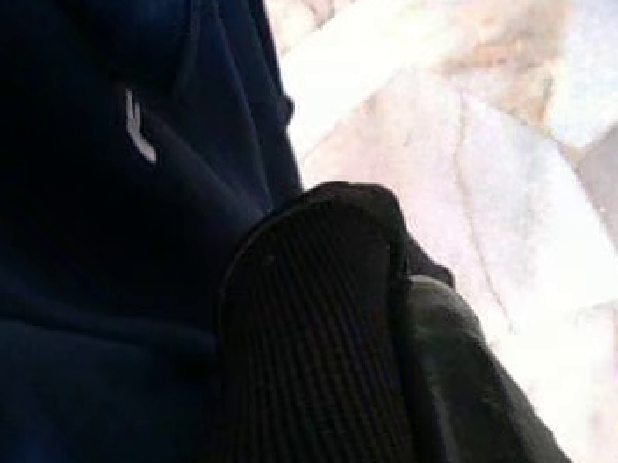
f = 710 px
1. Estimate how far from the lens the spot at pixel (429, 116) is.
81.9 cm
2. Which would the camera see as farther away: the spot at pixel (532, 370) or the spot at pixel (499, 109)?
The spot at pixel (499, 109)
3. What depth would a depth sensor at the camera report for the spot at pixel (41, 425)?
7.5 cm
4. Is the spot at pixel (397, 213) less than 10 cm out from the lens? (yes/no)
Yes
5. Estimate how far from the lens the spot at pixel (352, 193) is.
8.1 cm
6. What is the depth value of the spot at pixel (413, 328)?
6.6 cm
